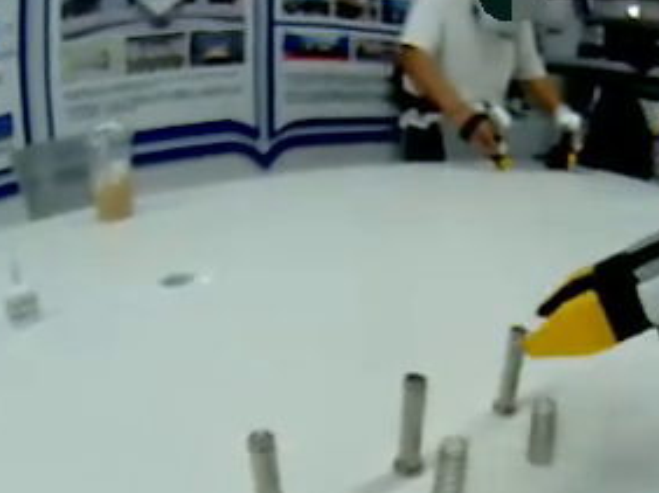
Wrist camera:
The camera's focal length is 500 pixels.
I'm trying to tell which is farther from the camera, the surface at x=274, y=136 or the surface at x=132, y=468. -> The surface at x=274, y=136.
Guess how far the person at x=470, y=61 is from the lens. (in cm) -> About 150 cm.
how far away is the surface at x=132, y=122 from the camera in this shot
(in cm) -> About 205 cm.
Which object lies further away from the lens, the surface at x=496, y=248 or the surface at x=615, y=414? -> The surface at x=496, y=248.
